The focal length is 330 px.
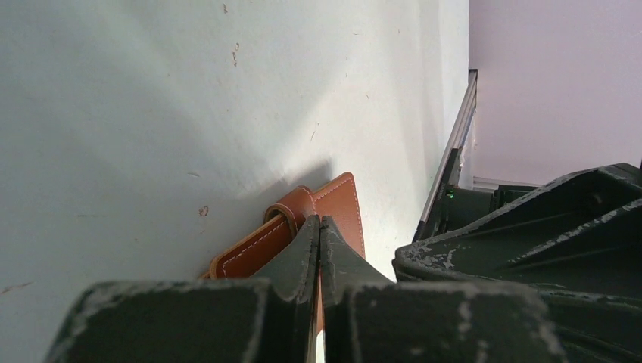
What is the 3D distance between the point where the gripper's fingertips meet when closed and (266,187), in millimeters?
28

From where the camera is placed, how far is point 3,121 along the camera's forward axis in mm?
68

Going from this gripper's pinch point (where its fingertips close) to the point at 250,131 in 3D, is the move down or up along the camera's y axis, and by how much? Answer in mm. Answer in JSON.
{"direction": "up", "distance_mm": 38}

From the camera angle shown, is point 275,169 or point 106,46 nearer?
point 106,46

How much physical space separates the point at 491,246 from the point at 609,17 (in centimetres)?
57.9

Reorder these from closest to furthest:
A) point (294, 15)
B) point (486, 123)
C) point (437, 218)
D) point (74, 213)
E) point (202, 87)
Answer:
point (74, 213)
point (202, 87)
point (294, 15)
point (437, 218)
point (486, 123)

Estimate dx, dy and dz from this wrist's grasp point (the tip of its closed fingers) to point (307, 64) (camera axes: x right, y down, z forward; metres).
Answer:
(-0.006, -0.075, 0.009)

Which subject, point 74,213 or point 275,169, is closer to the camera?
point 74,213

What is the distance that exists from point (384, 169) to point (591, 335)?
19.1cm

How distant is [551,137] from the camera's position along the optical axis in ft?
2.107

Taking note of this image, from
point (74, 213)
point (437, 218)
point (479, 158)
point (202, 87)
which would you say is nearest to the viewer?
point (74, 213)

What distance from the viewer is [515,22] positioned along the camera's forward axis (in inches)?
21.02

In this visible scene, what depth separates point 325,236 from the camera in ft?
0.368

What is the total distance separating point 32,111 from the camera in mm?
72

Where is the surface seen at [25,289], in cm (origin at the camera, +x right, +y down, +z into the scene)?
(-6.9, 2.5, 7.5)

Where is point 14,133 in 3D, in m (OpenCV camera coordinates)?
(-0.067, -0.011, 0.070)

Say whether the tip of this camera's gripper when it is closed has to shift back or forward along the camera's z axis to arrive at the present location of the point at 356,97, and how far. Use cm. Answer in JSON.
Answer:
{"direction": "forward", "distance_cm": 5.8}

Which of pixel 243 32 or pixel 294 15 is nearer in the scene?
pixel 243 32

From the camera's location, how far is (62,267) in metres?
0.081

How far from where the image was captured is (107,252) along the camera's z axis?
0.294 feet

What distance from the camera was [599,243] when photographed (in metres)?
0.102

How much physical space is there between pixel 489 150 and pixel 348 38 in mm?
651

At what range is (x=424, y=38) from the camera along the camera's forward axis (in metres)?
0.316

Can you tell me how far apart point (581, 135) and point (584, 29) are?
0.204 m

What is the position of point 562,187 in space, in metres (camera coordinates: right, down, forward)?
(0.088, 0.002, 0.119)

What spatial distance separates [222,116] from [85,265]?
0.062 m

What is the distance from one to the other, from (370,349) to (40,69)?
0.090 meters
